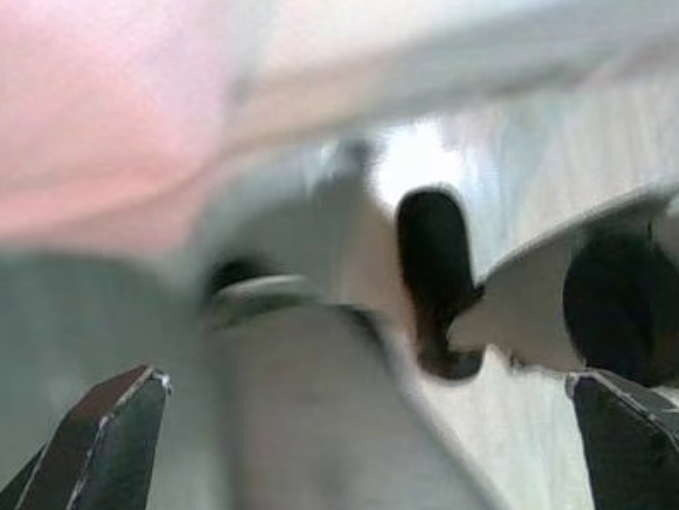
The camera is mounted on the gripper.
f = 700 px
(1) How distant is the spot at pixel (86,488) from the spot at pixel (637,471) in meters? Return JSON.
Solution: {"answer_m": 0.070}
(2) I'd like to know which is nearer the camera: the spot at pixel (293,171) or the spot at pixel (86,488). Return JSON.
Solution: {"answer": "spot at pixel (86,488)"}
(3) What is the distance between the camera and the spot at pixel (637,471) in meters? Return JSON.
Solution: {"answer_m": 0.091}
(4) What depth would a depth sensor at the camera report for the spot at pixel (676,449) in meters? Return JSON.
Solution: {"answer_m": 0.082}
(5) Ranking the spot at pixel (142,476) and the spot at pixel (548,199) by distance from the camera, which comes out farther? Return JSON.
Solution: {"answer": "spot at pixel (548,199)"}
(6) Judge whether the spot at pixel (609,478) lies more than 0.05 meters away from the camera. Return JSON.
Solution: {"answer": true}
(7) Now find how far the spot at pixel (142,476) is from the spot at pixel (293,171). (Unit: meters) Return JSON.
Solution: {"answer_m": 0.560}
